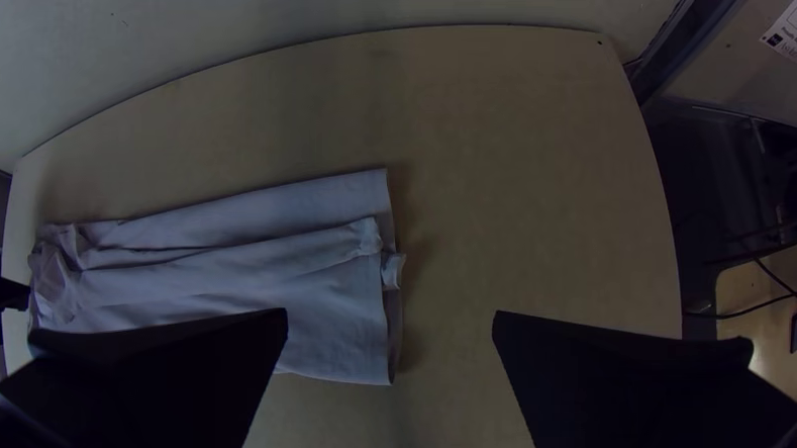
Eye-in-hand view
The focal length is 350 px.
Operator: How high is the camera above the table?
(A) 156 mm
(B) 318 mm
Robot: (B) 318 mm
